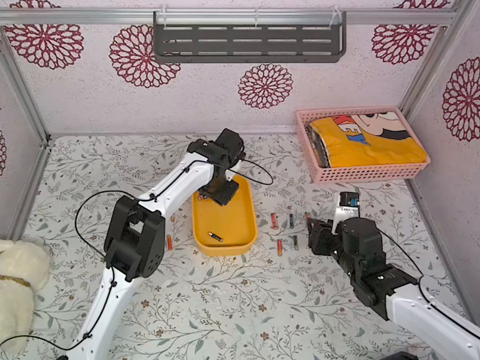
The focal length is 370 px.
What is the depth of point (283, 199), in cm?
108.6
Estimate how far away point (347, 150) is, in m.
1.083
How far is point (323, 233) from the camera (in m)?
0.773
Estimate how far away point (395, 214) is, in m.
1.048
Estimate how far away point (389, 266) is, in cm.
67.6
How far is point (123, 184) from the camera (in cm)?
112.1
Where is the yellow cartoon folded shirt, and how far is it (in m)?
(364, 139), 1.132 m
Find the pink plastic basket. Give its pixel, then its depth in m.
(341, 143), 1.091 m
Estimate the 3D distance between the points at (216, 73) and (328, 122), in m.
0.387
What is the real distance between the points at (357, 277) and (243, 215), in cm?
41.5
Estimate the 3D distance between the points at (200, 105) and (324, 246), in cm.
62.6
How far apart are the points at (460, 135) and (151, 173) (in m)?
0.862
